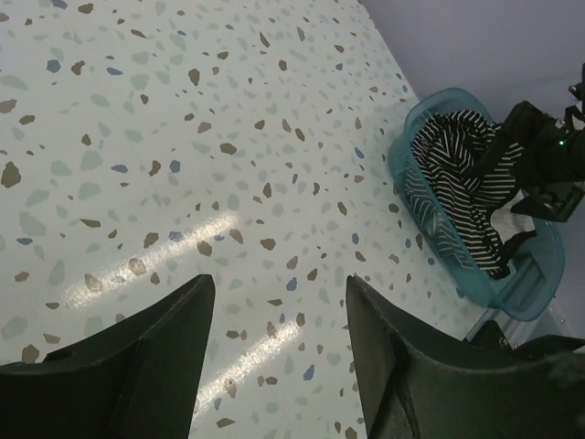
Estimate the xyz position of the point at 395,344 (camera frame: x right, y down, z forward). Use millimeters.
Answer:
(22, 27, 79)

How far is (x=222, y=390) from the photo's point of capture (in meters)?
0.36

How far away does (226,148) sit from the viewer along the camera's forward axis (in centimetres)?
43.9

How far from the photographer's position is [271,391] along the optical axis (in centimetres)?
38.3

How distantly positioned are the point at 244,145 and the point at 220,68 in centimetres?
11.3

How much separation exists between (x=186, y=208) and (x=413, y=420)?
362mm

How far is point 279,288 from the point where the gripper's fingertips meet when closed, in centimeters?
27.8

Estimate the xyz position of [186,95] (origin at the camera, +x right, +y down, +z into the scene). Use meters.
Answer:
(-0.137, -0.155, 0.433)

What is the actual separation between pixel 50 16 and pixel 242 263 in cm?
33.9

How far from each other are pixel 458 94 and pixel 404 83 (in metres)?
0.11

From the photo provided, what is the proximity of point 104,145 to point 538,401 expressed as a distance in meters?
0.41

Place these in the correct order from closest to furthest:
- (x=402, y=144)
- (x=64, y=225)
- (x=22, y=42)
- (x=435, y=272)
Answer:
(x=64, y=225)
(x=22, y=42)
(x=402, y=144)
(x=435, y=272)

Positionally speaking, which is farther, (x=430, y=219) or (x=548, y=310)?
(x=548, y=310)

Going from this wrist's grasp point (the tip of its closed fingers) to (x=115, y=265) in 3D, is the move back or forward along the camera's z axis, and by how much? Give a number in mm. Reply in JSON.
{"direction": "forward", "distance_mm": 196}

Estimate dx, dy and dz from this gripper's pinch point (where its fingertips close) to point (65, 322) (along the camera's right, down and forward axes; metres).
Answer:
(-0.198, 0.064, 0.164)

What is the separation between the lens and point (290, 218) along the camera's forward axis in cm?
45.5

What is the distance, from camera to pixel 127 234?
0.36m

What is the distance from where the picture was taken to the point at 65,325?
0.31 m

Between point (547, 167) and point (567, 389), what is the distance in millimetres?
477

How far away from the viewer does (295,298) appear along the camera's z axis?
427mm

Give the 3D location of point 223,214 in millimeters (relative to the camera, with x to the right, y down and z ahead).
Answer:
(-87, -9, 413)

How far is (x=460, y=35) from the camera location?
610 mm

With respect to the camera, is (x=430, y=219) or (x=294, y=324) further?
(x=430, y=219)

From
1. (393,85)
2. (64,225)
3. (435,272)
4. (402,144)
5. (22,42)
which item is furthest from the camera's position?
(393,85)

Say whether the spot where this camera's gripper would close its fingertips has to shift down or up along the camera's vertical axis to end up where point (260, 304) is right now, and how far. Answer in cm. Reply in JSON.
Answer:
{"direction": "down", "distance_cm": 6.8}

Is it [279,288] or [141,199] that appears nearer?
[141,199]

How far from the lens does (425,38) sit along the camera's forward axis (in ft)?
2.14
